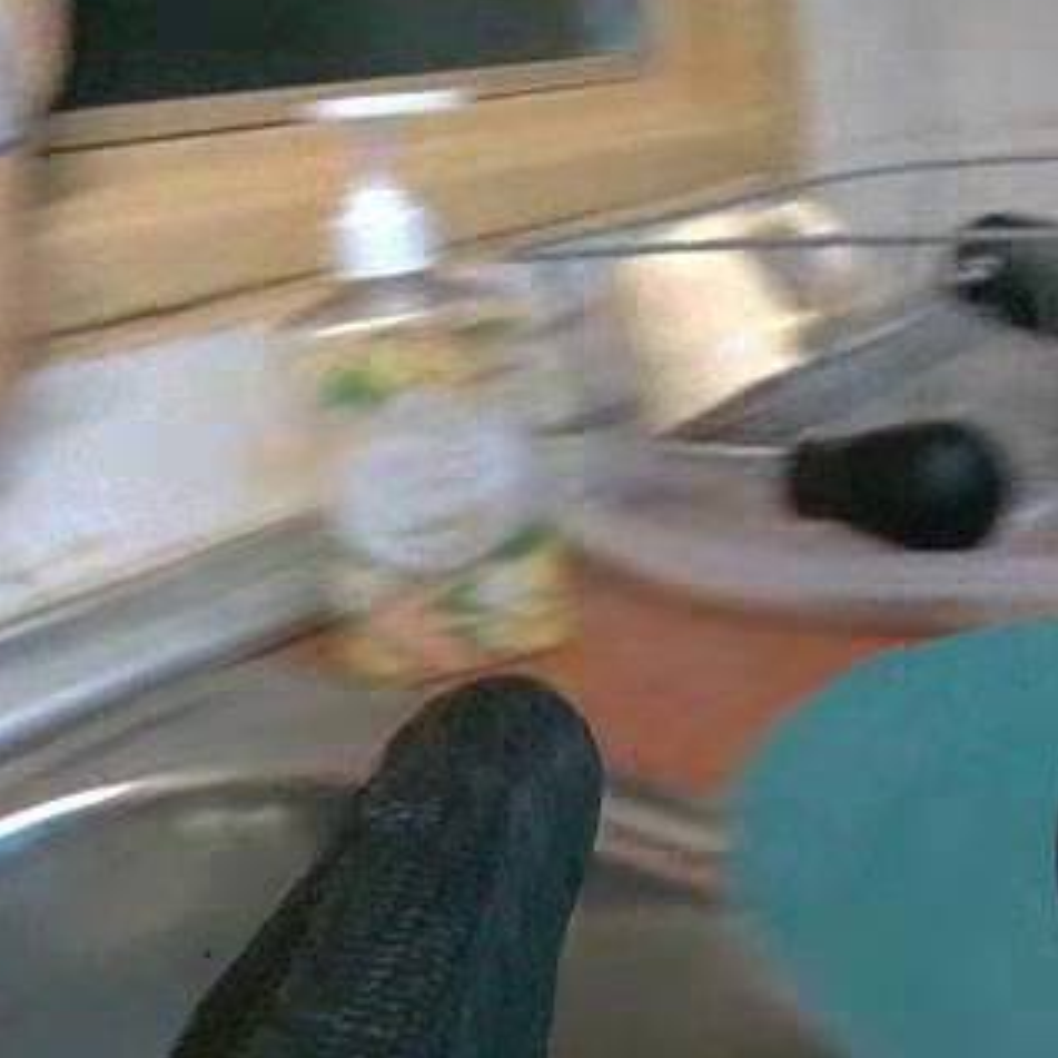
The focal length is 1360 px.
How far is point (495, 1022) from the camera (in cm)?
7.1
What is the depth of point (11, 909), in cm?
37.3
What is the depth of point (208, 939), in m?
0.399
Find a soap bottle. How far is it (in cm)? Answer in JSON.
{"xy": [412, 362], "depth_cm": 41.5}
